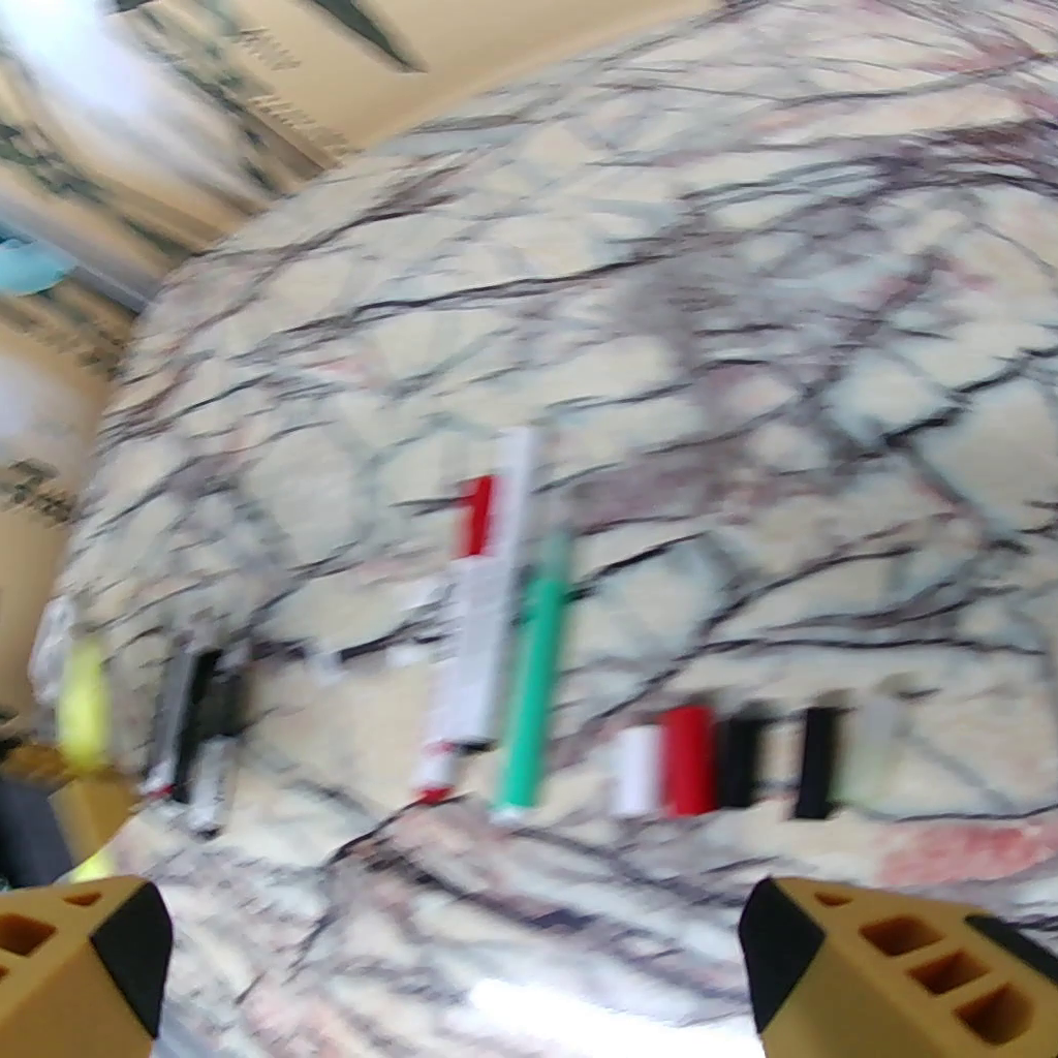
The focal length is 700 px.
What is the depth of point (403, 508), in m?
0.36
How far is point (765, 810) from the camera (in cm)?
20.5
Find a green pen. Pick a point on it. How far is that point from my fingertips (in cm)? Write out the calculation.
Where the fingertips would meet: pixel (478, 881), depth: about 9.0 cm
Green pen: pixel (548, 596), depth: about 27.6 cm
Forward = object depth - fingertip depth = 27.6 - 9.0 = 18.6 cm
Right of the fingertips: about 3.2 cm
Down from the fingertips: about -2.5 cm
Total distance = sqrt(forward^2 + right^2 + down^2) = sqrt(18.6^2 + 3.2^2 + (-2.5)^2) = 19.0 cm
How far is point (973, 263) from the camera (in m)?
0.20
